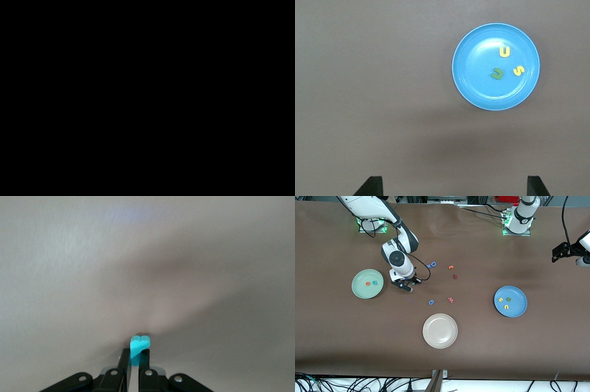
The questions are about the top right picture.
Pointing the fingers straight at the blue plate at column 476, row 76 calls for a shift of 2.2 centimetres to the right and 5.6 centimetres up.
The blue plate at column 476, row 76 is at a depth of 56.9 centimetres.
